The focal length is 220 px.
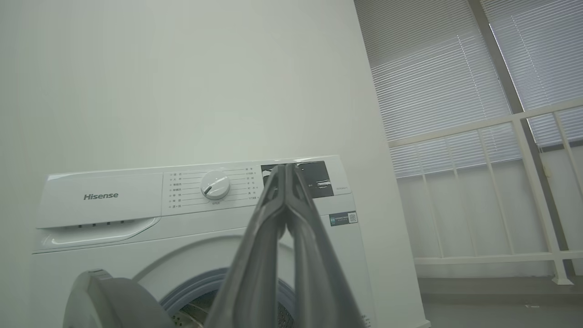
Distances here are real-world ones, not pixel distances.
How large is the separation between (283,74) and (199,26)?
19.11 inches

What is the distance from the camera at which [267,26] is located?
1251 mm

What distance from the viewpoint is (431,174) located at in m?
1.437

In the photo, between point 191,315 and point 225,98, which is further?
point 225,98

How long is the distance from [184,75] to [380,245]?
4.249 feet

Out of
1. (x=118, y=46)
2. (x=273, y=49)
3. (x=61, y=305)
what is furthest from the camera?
(x=273, y=49)

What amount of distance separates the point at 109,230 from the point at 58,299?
0.124 m

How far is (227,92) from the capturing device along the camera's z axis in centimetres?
109.3

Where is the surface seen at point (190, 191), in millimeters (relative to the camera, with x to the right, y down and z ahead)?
(-190, 65, 431)

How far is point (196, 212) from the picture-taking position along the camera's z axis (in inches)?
16.62

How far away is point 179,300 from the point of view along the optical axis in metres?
0.396

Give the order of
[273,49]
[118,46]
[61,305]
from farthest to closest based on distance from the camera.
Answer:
1. [273,49]
2. [118,46]
3. [61,305]

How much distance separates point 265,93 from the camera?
115.5 cm

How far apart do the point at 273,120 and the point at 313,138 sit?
0.744 feet

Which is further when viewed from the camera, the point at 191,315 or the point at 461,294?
the point at 461,294

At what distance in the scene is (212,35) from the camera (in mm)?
1139

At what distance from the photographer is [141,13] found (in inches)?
40.88

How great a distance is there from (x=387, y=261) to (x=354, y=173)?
49.2 cm

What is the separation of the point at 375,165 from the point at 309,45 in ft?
2.587

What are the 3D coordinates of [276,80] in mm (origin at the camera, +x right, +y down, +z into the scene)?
(-65, -407, 1191)

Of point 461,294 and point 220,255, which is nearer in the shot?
point 220,255

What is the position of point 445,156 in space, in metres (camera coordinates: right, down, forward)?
(1.042, -0.006, 1.465)

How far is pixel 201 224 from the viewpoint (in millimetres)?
417
